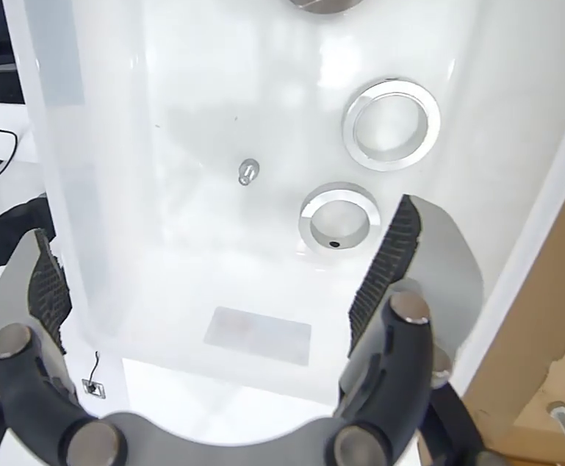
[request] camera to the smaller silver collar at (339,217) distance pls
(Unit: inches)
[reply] 9.3 inches
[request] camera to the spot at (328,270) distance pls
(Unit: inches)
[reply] 10.3 inches
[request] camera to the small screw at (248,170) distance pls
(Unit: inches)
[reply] 8.8 inches
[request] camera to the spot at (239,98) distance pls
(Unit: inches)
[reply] 8.0 inches
